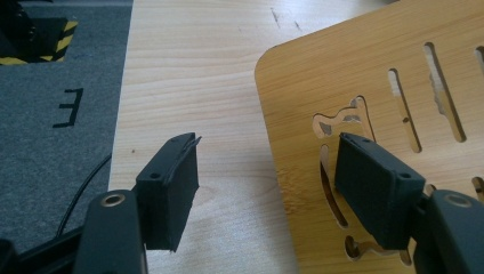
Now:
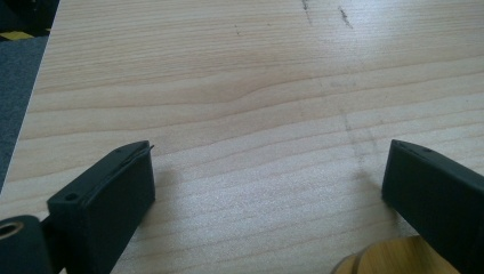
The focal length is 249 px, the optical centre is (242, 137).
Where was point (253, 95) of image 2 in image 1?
[250, 56]
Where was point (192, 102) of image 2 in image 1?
[218, 57]
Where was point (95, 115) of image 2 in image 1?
[165, 60]
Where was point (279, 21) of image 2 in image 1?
[262, 25]
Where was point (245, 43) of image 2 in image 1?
[244, 34]
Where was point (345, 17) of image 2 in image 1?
[298, 26]
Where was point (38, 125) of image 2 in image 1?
[134, 63]
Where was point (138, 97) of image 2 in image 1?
[188, 54]
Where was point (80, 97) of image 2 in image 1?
[155, 53]
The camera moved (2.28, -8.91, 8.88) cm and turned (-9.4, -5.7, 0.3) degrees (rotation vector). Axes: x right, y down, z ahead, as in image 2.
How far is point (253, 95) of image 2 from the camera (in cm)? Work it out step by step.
In image 1: (250, 56)
Lens distortion: small
Corrected for the turn = (250, 56) rotated by (9.4, 5.7, -0.3) degrees = (276, 7)
Disparity in y = 7 - 95 = -88 px
Pixels from centre = 7 - 137 = -130 px
Depth = (focal length · move down - pixels from centre · move ahead) / disparity = (249 · (-8.91) - (-130) · 8.88) / (-88) = (-2218.59 - (-1154.4)) / (-88) = -1064.19 / (-88) = 12.1 cm
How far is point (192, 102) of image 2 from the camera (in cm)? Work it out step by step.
In image 1: (218, 57)
Lens distortion: small
Corrected for the turn = (218, 57) rotated by (9.4, 5.7, -0.3) degrees = (242, 10)
Disparity in y = 10 - 102 = -92 px
Pixels from centre = 10 - 137 = -127 px
Depth = (focal length · move down - pixels from centre · move ahead) / disparity = (249 · (-8.91) - (-127) · 8.88) / (-92) = (-2218.59 - (-1127.76)) / (-92) = -1090.83 / (-92) = 11.9 cm
